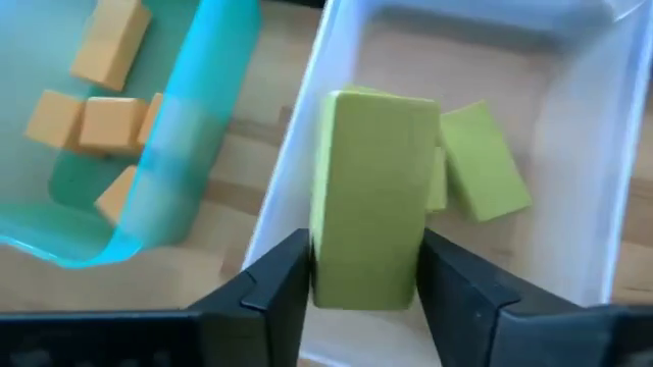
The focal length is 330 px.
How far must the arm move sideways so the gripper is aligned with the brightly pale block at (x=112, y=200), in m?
0.13 m to the left
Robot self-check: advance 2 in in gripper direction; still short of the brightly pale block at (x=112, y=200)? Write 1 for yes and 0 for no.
1
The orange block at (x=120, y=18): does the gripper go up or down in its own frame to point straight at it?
up
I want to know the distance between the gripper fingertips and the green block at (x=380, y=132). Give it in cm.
4 cm
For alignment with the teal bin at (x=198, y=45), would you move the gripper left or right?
left
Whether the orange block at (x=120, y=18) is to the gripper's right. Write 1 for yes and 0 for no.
0
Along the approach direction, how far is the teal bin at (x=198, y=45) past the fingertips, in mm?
76 mm
